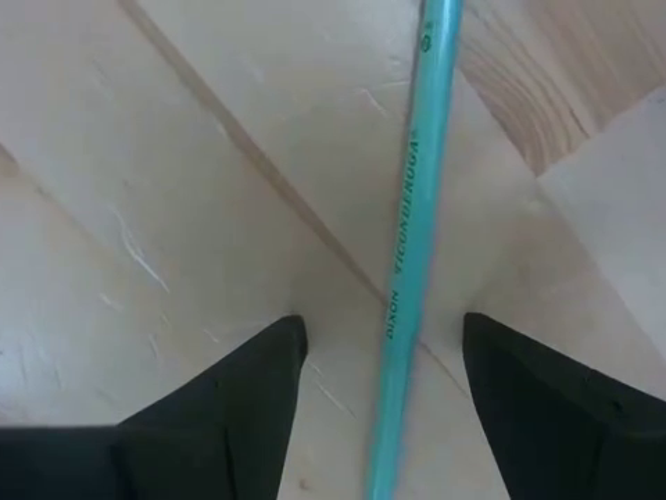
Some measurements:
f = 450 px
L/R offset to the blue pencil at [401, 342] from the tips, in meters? Close to 0.004 metres right.
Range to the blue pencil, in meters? 0.101 metres.
